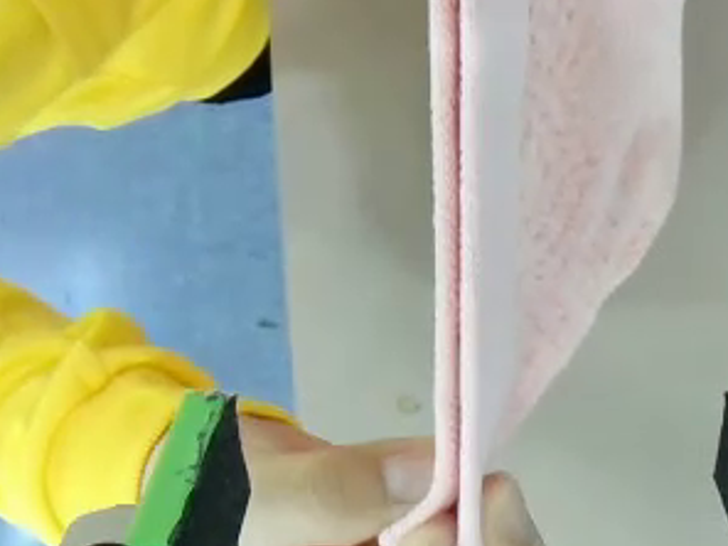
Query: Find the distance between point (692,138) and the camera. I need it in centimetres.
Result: Roughly 50.3 cm from the viewpoint.
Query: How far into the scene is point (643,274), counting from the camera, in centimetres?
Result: I'd say 54.0 cm.
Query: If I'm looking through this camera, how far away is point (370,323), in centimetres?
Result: The camera is 65.6 cm from point (370,323).
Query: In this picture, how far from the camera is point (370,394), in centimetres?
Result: Estimated at 67.5 cm.
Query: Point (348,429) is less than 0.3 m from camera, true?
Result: no
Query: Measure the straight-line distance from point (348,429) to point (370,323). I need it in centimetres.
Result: Estimated: 9.6 cm.
